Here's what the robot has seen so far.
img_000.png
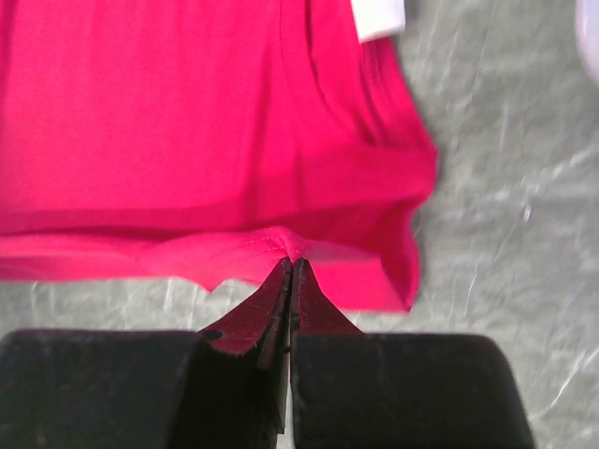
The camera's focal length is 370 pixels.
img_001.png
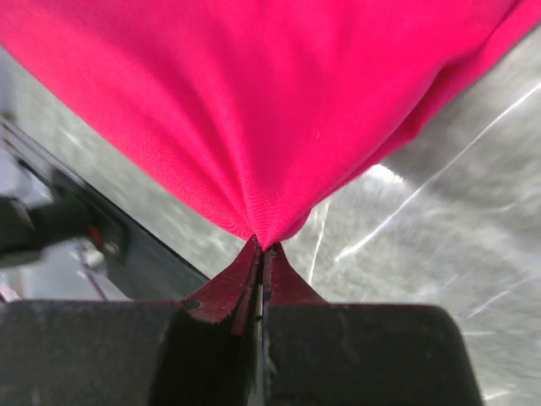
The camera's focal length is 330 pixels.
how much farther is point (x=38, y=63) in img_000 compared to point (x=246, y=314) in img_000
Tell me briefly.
Depth difference is 24.3 centimetres.
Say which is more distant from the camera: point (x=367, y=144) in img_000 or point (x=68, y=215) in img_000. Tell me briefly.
Point (x=68, y=215) in img_000 is further away.
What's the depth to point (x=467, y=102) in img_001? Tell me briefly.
I'd estimate 17.8 centimetres.
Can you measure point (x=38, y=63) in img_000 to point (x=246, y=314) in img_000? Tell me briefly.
Around 37.5 centimetres, point to point.
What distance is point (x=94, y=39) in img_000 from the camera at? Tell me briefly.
I'd say 30.7 centimetres.
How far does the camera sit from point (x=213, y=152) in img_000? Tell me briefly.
Maybe 29.9 centimetres.
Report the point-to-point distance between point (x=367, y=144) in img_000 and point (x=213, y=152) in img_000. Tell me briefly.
Best guess: 12.5 centimetres.
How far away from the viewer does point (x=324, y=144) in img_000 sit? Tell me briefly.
It's roughly 26.9 centimetres from the lens.
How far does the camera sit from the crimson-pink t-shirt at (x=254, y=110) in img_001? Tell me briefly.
About 17.8 centimetres from the camera.
